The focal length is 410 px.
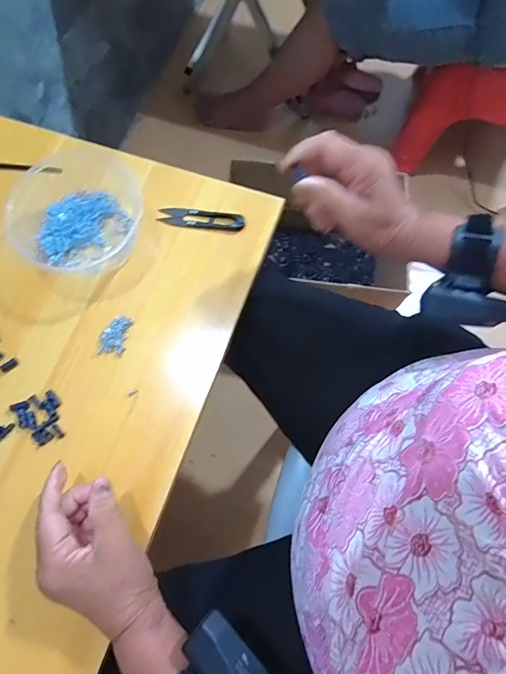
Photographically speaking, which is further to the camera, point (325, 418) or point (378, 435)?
point (325, 418)

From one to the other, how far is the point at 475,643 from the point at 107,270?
17.16 inches

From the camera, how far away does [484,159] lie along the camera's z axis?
41.40 inches

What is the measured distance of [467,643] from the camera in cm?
17.0

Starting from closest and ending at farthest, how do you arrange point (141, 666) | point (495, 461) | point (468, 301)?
point (495, 461)
point (141, 666)
point (468, 301)

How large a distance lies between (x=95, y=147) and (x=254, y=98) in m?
0.743

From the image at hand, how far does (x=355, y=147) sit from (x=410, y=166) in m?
0.756

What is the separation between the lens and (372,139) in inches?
47.37

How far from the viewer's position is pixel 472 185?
3.514 feet

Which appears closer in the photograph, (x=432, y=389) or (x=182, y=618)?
(x=432, y=389)

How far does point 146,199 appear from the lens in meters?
0.485

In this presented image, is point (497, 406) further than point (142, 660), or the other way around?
point (142, 660)

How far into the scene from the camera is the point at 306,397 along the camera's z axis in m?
0.610

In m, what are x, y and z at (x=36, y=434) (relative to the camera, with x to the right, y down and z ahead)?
(-0.220, 0.099, 0.412)

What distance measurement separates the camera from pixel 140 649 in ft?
1.002

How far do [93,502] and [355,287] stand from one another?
54.3 centimetres

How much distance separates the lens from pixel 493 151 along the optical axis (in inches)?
41.43

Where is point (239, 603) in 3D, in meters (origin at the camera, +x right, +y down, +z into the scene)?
(-0.013, 0.252, 0.383)

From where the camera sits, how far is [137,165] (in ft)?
1.645

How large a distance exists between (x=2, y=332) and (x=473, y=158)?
114.1 cm

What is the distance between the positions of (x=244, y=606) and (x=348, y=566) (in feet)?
0.570

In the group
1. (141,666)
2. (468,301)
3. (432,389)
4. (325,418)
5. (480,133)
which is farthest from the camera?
(480,133)

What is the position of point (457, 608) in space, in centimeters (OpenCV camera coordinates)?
(9.5, 12.6, 18.8)
